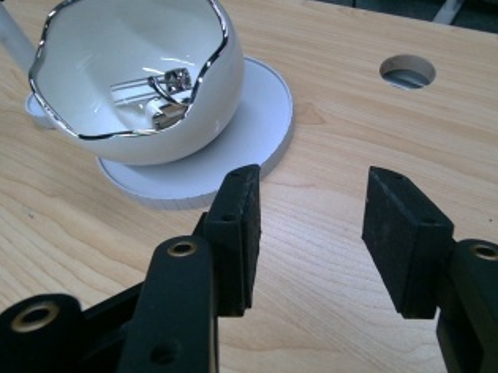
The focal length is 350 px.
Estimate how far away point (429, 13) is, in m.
1.50
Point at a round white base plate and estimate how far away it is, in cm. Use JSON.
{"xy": [256, 127], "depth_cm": 27.7}
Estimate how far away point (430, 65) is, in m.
0.32
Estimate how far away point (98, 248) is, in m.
0.24
